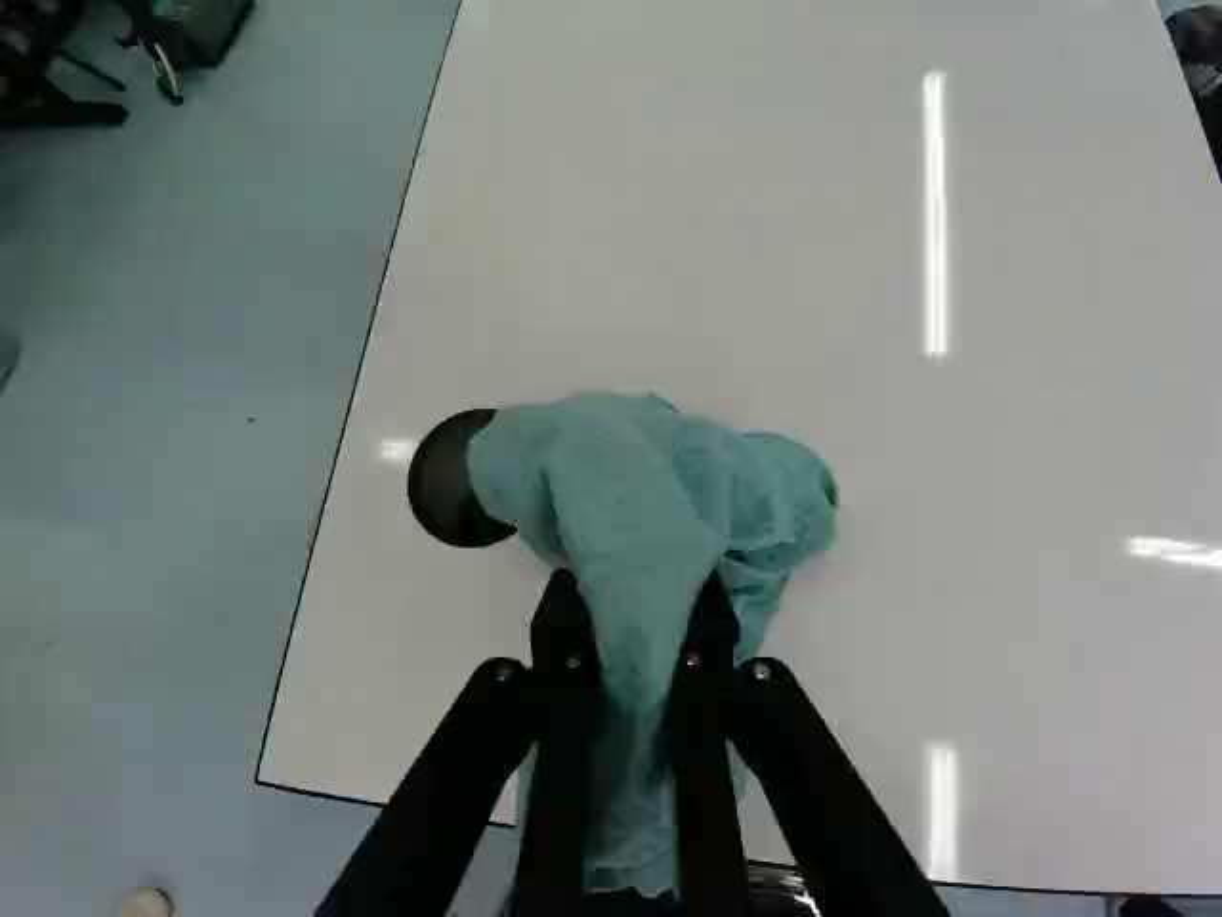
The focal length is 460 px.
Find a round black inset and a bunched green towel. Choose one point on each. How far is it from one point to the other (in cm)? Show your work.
Round black inset: at (449, 482), depth ≈ 27.0 cm
Bunched green towel: at (659, 469), depth ≈ 15.1 cm
Gap in the image plane ≈ 11.7 cm
Depth gap = 27.0 - 15.1 = 11.9 cm
Distance = sqrt(gap in the image plane^2 + depth gap^2) = sqrt(11.7^2 + 11.9^2) = 16.7 cm
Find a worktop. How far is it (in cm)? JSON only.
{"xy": [764, 249], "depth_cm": 31.2}
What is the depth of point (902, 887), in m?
0.077
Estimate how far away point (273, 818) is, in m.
0.946
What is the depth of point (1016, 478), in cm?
26.3
